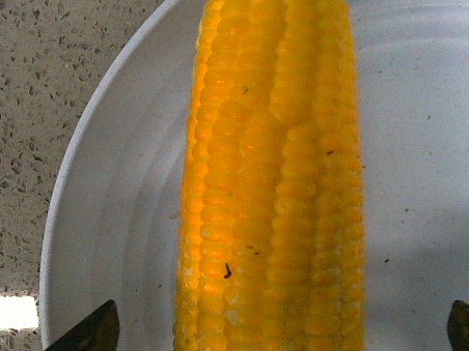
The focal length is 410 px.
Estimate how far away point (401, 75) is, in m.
0.12
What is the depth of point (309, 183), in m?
0.09
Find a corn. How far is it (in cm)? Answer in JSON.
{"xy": [269, 324], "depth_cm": 8.5}
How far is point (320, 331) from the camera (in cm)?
8.6
